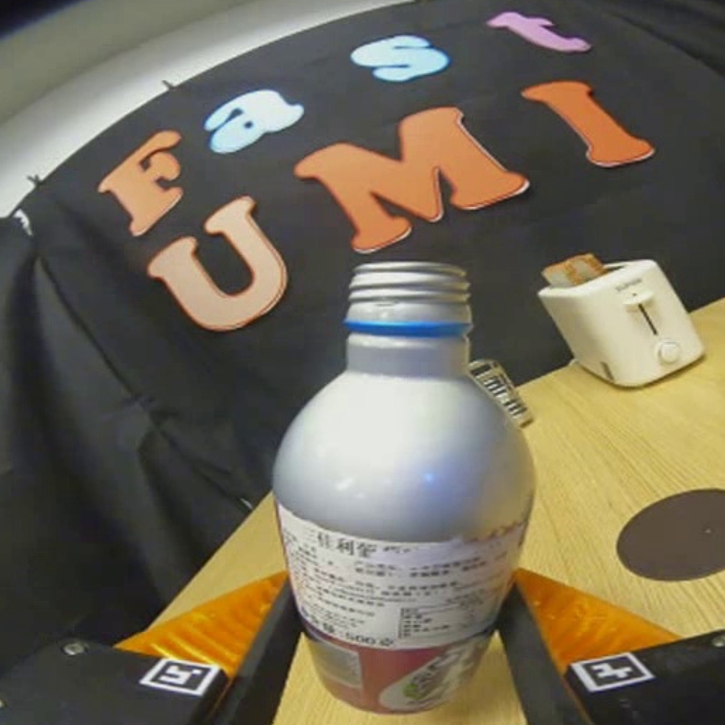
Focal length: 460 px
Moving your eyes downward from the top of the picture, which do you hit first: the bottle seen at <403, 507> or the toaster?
The toaster

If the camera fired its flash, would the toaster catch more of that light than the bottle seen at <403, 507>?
No

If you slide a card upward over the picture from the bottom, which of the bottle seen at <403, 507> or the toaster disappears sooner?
The bottle

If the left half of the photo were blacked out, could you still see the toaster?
Yes

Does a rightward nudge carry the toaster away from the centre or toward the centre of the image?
Away from the centre

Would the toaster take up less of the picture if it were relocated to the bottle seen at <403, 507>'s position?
No

